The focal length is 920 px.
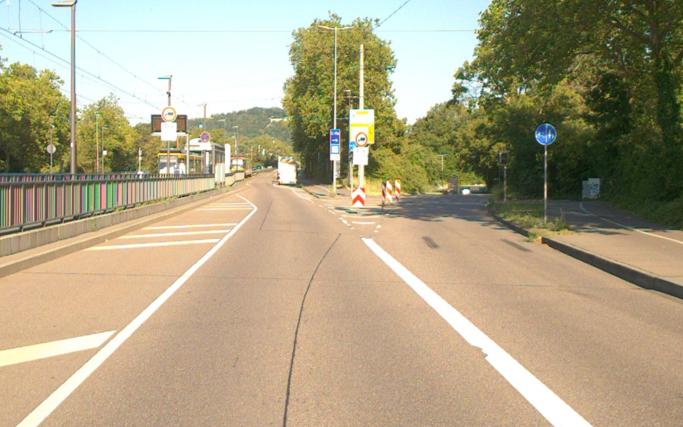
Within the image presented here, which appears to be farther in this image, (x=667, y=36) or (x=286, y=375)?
(x=667, y=36)

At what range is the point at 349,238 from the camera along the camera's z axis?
23.7m

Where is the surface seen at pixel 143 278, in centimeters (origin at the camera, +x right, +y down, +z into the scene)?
(-289, 90, 1337)

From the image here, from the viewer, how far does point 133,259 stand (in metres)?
16.4

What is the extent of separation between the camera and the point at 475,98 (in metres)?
72.4

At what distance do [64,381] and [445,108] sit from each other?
6714 cm

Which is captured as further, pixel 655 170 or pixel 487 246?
pixel 655 170

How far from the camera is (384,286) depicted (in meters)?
13.2

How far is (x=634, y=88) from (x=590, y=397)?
136ft

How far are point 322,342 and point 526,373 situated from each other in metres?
1.98

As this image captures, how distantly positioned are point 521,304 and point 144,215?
1821cm

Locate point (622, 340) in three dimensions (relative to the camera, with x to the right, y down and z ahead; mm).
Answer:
(2738, 1167, 9133)

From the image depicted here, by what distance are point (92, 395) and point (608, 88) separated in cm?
4376

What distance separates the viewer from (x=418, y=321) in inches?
396

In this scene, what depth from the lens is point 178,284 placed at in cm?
1289

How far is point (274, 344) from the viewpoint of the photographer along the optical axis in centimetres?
844

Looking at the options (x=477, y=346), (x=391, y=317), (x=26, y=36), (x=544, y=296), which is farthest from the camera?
(x=26, y=36)

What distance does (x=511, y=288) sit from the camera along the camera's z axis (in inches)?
529

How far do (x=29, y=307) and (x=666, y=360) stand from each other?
678 centimetres

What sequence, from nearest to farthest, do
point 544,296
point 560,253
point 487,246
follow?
point 544,296, point 560,253, point 487,246

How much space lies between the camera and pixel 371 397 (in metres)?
6.60

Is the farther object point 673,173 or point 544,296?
point 673,173

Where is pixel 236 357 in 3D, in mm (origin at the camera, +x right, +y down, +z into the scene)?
(-893, 1159, 7836)
